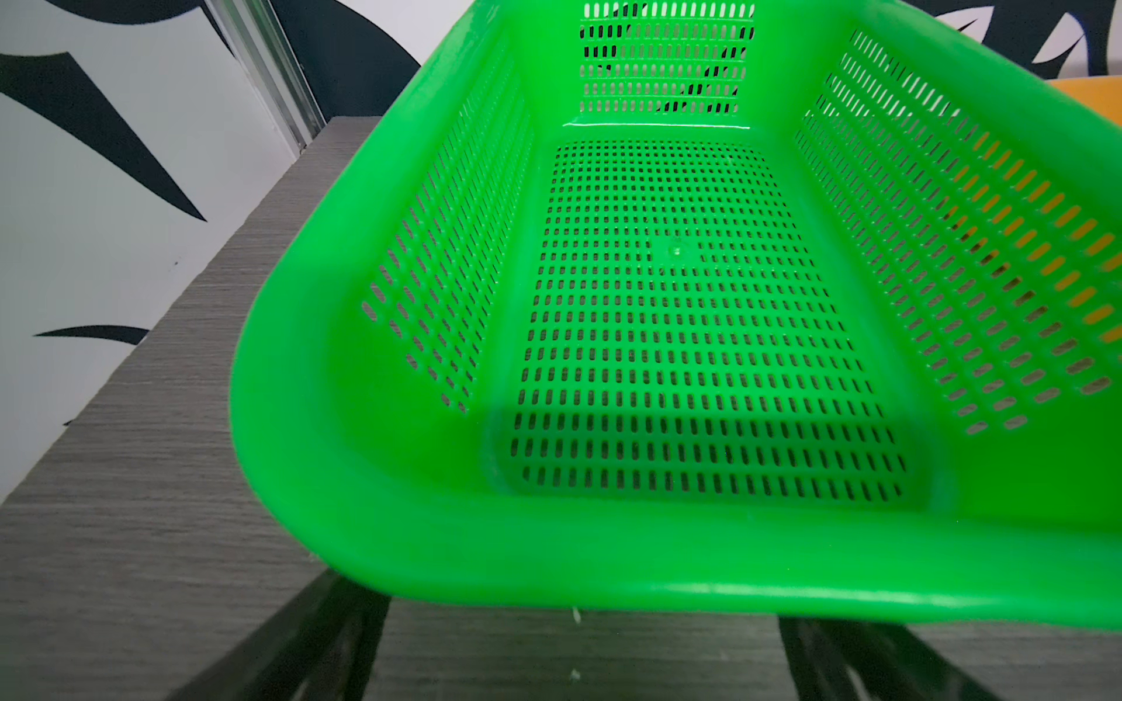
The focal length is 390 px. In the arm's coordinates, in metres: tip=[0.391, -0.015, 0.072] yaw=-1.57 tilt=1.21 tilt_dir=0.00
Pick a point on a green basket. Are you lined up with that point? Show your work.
Green basket: at (684, 334)
Where the gripper would land if it went straight down: (572, 606)
Gap right in the image ~ 0.060 m
Gap up in the image ~ 0.113 m
Image right, in the arm's axes = (cos(yaw), sin(yaw)) = (cos(-1.57), sin(-1.57)) = (0.001, -1.000)
Image up, in the arm's axes = (-sin(yaw), cos(yaw)) = (1.000, 0.001)
Move = gap right * image right + gap up * image up = 0.060 * (0.001, -1.000) + 0.113 * (1.000, 0.001) = (0.113, -0.060) m
New position = tip + move = (0.391, -0.015) + (0.113, -0.060) = (0.504, -0.075) m
Distance to move = sqrt(0.113**2 + (-0.060)**2) = 0.128 m
Lined up (within 0.02 m)? 0.128 >= 0.02, so no
